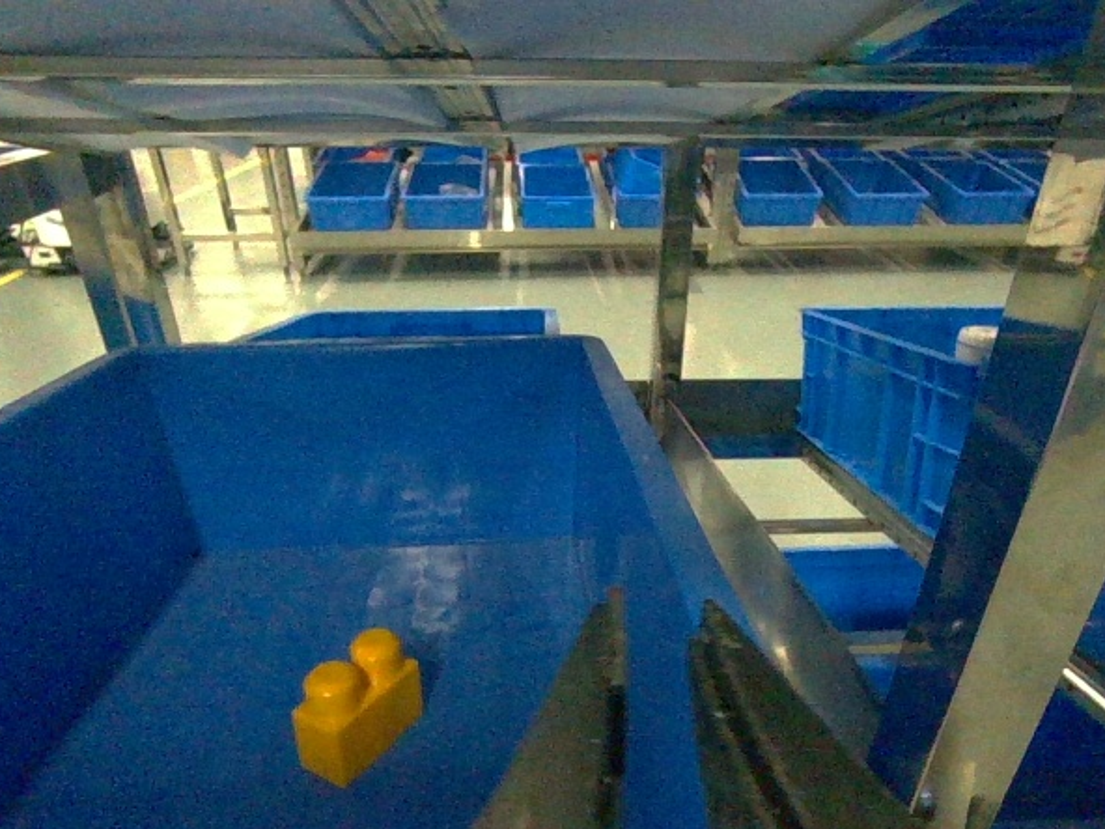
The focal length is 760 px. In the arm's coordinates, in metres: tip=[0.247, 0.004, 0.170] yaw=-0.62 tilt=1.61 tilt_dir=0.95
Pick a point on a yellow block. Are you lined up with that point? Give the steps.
Yellow block: at (359, 704)
Where the gripper would land if lowered straight down: below the image
Error right in the image ≈ -0.120 m
Error up in the image ≈ 0.198 m
Image right, in the arm's axes = (cos(yaw), sin(yaw)) = (cos(-0.62), sin(-0.62)) = (0.814, -0.581)
Image up, in the arm's axes = (-sin(yaw), cos(yaw)) = (0.581, 0.814)
Move = error right × image right + error up × image up = -0.120 × (0.814, -0.581) + 0.198 × (0.581, 0.814) = (0.017, 0.231) m
Target = tip + move = (0.247, 0.004) + (0.017, 0.231) = (0.264, 0.235) m
Length of the move = √(0.017² + 0.231²) = 0.232 m
Lined up (within 0.02 m)? 0.232 ≥ 0.02, so no
